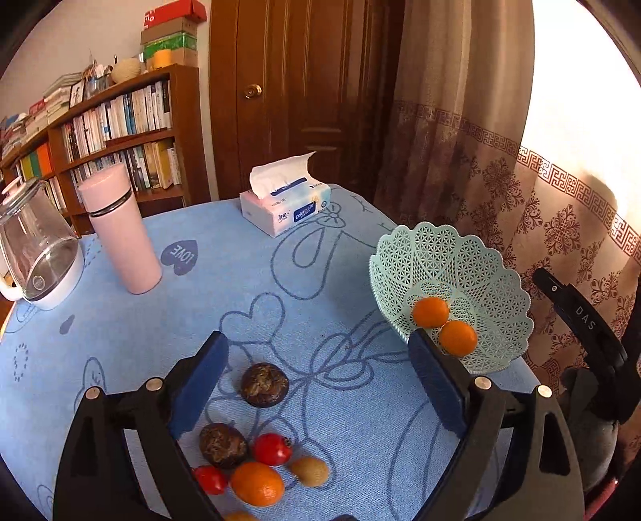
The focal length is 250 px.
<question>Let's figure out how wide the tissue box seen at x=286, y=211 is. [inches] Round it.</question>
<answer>I'd estimate 5 inches.</answer>
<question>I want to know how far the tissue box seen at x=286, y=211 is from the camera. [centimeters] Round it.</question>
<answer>It's roughly 36 centimeters from the lens.</answer>
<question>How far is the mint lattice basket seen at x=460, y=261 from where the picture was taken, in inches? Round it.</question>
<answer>That's 12 inches.</answer>
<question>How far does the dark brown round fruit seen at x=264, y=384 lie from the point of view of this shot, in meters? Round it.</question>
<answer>Looks like 0.18 meters.</answer>
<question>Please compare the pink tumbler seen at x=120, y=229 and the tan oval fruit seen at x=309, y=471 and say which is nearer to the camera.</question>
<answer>The tan oval fruit is nearer.</answer>
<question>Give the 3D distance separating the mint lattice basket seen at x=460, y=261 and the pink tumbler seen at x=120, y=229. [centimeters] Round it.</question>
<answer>Looks like 44 centimeters.</answer>
